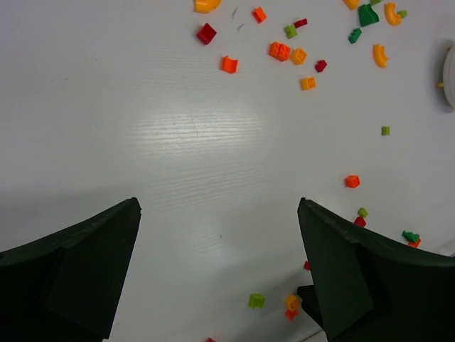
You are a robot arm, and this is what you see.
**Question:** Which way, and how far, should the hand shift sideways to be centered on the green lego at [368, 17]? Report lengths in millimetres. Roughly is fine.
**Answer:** right by 229 mm

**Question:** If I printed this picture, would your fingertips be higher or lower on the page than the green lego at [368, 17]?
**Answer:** lower

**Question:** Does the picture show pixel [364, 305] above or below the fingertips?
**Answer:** below

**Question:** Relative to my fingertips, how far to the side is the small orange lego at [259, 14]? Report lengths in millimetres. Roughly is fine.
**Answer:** right by 46 mm

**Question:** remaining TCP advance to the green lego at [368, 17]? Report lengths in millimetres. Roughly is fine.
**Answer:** roughly 383 mm

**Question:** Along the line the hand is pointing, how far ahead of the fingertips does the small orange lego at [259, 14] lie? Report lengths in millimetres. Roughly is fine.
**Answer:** roughly 290 mm

